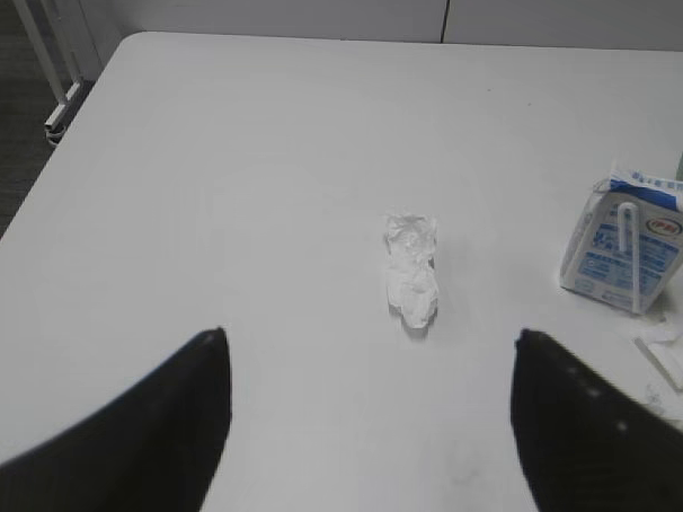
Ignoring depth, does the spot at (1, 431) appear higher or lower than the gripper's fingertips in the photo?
Lower
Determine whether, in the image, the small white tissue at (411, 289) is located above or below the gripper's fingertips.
Above
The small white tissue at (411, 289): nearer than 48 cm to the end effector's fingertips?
Yes
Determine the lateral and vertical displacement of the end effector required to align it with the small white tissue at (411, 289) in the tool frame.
Right 3.4 cm, down 11.8 cm
